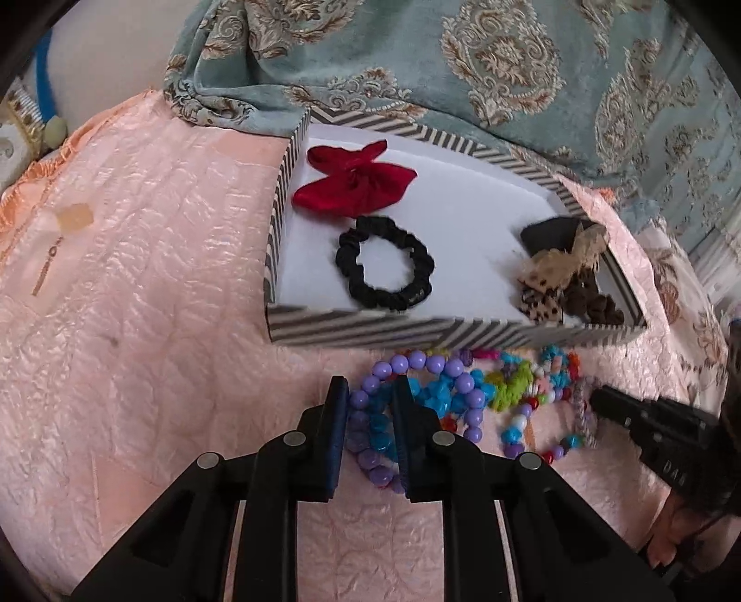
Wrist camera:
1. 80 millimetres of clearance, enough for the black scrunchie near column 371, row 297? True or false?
True.
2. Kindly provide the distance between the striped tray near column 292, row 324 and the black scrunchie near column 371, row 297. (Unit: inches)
Approx. 2 inches.
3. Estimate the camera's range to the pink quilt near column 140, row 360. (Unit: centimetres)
Approx. 10 centimetres.
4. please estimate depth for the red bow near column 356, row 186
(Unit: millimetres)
Approx. 178 millimetres.
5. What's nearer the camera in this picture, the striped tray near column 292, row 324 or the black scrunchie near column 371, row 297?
The striped tray.
